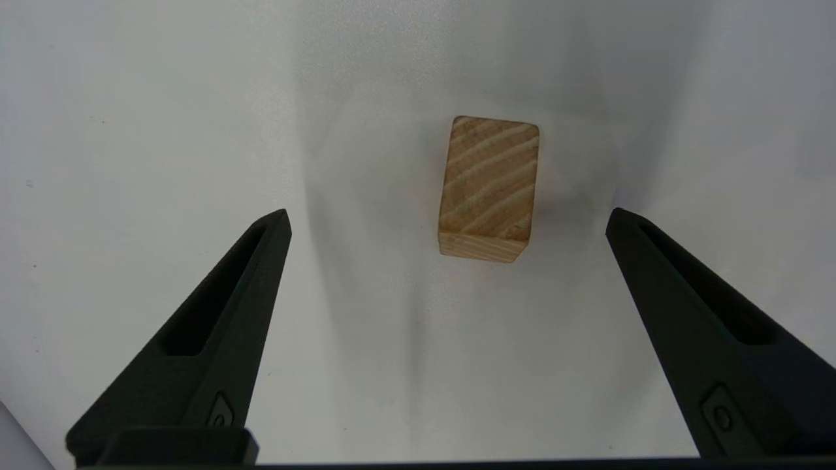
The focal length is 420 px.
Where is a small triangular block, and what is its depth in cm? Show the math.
Position in the image: (490, 189)
Edges: (443, 184), (534, 195)
Span in the image = √((534 - 443)² + (195 - 184)²) = 92 px
True span ≈ 2.5 cm
Depth = focal length · true span / span in the image = 420 · 2.5 / 92 = 11.4 cm
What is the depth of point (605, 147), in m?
0.119
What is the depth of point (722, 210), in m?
0.123
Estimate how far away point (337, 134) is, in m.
0.131
